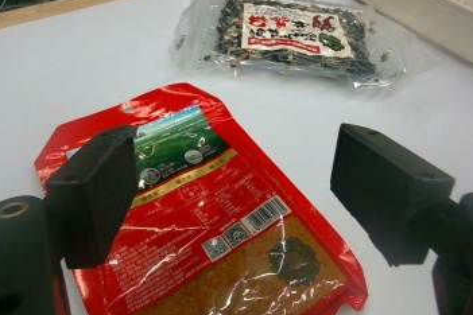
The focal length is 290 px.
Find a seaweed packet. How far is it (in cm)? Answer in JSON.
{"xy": [291, 35], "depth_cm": 32.3}
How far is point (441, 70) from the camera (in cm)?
33.6
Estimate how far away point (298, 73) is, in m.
0.29
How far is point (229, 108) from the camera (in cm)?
27.0
